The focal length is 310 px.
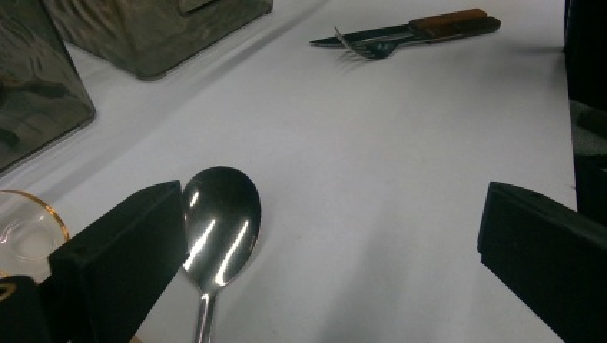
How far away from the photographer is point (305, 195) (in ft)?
0.531

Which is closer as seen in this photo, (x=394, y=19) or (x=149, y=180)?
(x=149, y=180)

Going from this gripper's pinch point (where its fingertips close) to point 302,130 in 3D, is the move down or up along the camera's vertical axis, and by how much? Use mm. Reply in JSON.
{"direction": "up", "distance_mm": 33}

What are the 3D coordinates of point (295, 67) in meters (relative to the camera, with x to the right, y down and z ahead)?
(-0.006, -0.078, 0.234)

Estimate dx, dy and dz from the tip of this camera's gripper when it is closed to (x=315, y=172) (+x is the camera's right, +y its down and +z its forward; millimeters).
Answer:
(-3, -7, 59)

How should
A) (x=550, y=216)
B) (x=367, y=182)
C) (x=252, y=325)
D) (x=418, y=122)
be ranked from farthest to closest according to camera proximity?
(x=418, y=122)
(x=367, y=182)
(x=252, y=325)
(x=550, y=216)

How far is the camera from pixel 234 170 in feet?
0.463

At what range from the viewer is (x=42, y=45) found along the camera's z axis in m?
0.138

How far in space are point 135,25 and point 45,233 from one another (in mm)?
120

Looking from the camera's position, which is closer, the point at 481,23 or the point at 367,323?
the point at 367,323

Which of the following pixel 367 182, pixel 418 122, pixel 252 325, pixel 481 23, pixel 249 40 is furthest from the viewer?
pixel 481 23

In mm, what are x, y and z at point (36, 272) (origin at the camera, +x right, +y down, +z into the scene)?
(-105, 40, 122)

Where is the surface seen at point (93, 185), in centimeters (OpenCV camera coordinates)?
(-10.2, 0.7, 15.1)

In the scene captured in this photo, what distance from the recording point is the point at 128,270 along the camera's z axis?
6.4cm

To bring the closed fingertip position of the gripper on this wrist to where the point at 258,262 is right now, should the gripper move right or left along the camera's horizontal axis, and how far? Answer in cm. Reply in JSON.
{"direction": "left", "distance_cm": 2.9}

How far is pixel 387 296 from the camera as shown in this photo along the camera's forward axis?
13.4 cm

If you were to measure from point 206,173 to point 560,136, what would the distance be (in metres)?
0.242

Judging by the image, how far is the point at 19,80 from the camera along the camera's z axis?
0.136m

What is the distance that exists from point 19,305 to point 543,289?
0.094 m

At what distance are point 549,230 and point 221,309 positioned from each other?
0.362 ft

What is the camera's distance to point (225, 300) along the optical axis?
0.125m

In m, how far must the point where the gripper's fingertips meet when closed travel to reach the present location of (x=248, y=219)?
0.042

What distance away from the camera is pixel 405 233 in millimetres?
154

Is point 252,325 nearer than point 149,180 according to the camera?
Yes

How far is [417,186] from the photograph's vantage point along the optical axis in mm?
175

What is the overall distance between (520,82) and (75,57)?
343mm

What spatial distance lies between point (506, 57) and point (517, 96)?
6.2 centimetres
